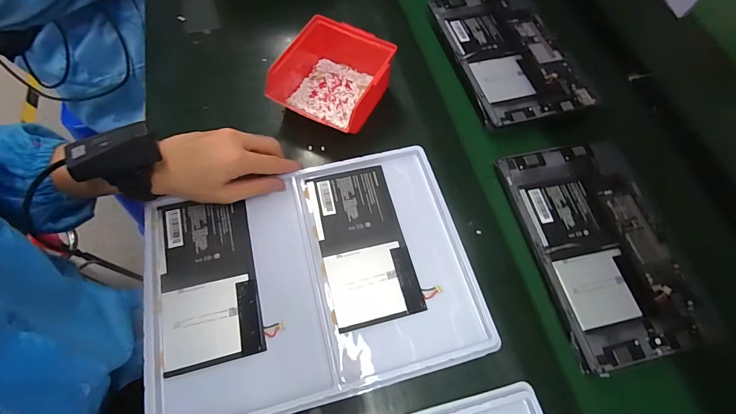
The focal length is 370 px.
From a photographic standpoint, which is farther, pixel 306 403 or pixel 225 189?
pixel 225 189

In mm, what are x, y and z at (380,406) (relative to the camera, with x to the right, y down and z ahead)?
(11, 189, 345)

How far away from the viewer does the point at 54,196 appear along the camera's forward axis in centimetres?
34.4

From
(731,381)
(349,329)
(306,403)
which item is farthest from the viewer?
(731,381)

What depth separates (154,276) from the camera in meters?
0.369

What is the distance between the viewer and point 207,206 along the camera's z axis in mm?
400

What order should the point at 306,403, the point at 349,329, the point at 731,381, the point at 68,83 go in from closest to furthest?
the point at 306,403, the point at 349,329, the point at 731,381, the point at 68,83

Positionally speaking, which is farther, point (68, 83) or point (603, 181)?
point (68, 83)

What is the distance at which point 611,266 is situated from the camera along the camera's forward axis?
405 mm

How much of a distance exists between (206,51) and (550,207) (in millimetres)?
520

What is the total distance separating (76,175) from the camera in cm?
31.0

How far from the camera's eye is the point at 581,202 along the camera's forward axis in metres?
0.438

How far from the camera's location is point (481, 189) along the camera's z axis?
1.431 feet

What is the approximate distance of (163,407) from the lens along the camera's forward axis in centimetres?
31.9

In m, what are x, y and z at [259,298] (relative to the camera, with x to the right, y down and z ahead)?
(-0.108, 0.091, 0.366)

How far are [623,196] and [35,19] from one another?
32.16 inches

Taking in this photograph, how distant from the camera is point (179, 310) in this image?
35.6cm

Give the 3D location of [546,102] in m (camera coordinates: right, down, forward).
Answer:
(0.240, -0.141, 0.491)

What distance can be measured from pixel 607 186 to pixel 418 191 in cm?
23.7

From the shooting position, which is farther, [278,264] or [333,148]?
[333,148]

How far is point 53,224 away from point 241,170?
187mm

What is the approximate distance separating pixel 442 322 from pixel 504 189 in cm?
18.4

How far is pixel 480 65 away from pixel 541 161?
16.1cm
